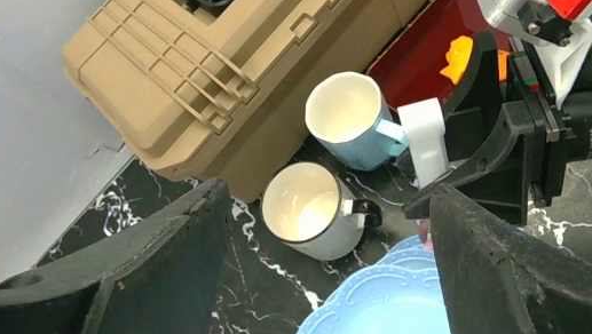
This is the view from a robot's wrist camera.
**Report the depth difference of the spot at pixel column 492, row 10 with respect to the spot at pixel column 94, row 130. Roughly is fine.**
-49 centimetres

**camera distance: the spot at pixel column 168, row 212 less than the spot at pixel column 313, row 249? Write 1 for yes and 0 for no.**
1

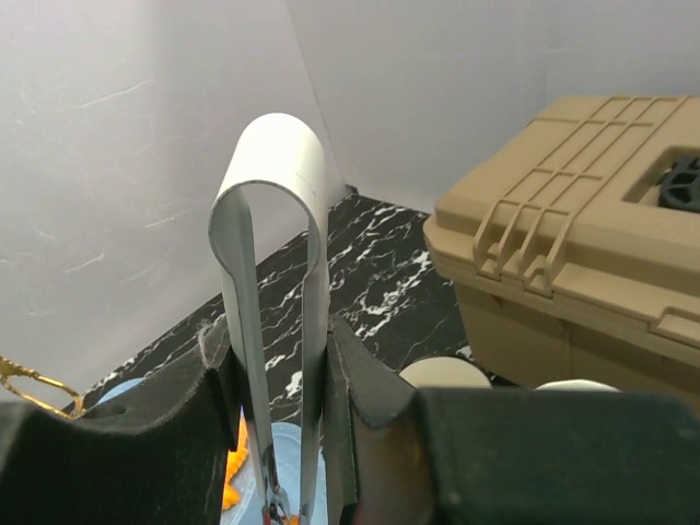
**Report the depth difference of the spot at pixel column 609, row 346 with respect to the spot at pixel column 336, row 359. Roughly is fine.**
25 centimetres

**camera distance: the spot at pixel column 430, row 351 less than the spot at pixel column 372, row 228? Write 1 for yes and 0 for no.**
1

